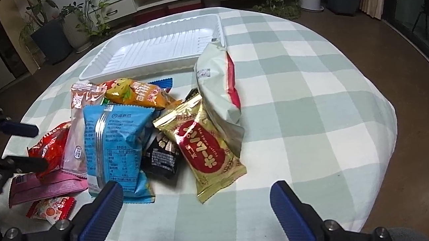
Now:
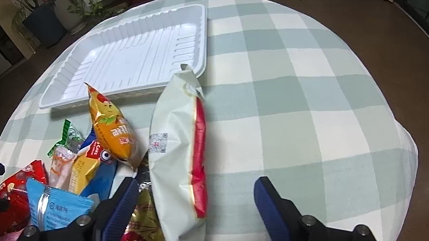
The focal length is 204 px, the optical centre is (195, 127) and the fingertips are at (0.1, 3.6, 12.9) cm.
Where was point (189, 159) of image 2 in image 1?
[225, 82]
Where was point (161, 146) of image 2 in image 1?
[207, 74]
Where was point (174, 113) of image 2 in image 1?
[213, 59]
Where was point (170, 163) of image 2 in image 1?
[213, 83]
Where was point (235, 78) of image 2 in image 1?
[245, 58]
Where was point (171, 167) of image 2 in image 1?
[214, 86]
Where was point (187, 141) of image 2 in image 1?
[223, 73]
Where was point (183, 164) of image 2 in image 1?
[222, 85]
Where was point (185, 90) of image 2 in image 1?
[218, 48]
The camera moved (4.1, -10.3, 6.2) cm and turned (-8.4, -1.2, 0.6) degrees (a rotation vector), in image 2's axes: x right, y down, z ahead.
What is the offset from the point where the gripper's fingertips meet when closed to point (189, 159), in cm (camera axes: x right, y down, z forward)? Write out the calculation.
Match in image 1: (225, 82)
Lens distortion: small
With the camera's turn undone = (225, 82) rotated by (8.4, 1.2, -0.6) degrees = (230, 49)
Disparity in y = 49 − 159 = -110 px
Pixels from centre = 49 − 127 = -78 px
Depth = (focal length × move down − pixels from centre × move ahead) ÷ disparity = (204 × (-10.3) − (-78) × 6.2) ÷ (-110) = (-2101.2 − (-483.6)) ÷ (-110) = -1617.6 ÷ (-110) = 14.7 cm
Right of the camera = (x − centre x) × depth ÷ focal length = (189 − 195) × 14.7 ÷ 204 = -0.4 cm
Down from the camera = (y − centre y) × depth ÷ focal length = (159 − 127) × 14.7 ÷ 204 = 2.3 cm
Offset = (right, down, depth) − fingertips = (-0.4, 2.3, 14.7) − (0.1, 3.6, 12.9) = (-0.5, -1.3, 1.8) cm
Would closing now pinch that exact spot? no
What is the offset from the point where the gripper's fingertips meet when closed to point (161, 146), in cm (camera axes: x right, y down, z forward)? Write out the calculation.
Match in image 1: (207, 74)
Lens distortion: small
With the camera's turn undone = (207, 74) rotated by (8.4, 1.2, -0.6) degrees = (211, 40)
Disparity in y = 40 − 146 = -106 px
Pixels from centre = 40 − 127 = -87 px
Depth = (focal length × move down − pixels from centre × move ahead) ÷ disparity = (204 × (-10.3) − (-87) × 6.2) ÷ (-106) = (-2101.2 − (-539.4)) ÷ (-106) = -1561.8 ÷ (-106) = 14.7 cm
Right of the camera = (x − centre x) × depth ÷ focal length = (161 − 195) × 14.7 ÷ 204 = -2.4 cm
Down from the camera = (y − centre y) × depth ÷ focal length = (146 − 127) × 14.7 ÷ 204 = 1.4 cm
Offset = (right, down, depth) − fingertips = (-2.4, 1.4, 14.7) − (0.1, 3.6, 12.9) = (-2.5, -2.2, 1.8) cm
Would closing now pinch that exact spot? no
